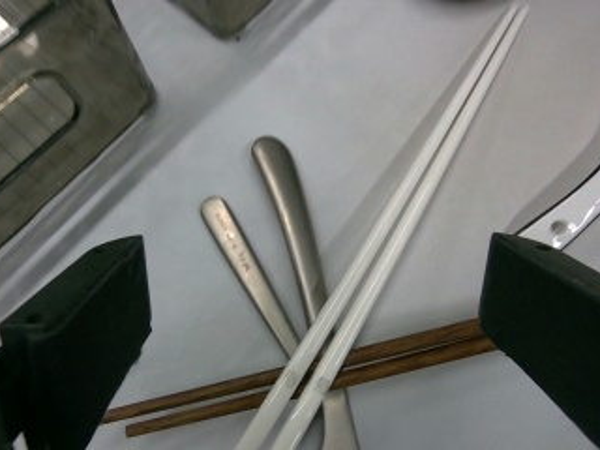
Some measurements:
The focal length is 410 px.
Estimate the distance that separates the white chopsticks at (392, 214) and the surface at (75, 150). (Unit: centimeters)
around 14.4cm
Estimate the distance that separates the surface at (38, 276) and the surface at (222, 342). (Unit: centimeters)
around 8.8cm
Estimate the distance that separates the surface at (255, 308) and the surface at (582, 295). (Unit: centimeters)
around 12.7cm
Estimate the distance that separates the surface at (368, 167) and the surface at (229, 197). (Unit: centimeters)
around 6.7cm
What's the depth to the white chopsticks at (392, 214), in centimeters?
around 18.9cm
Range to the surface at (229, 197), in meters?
around 0.189m
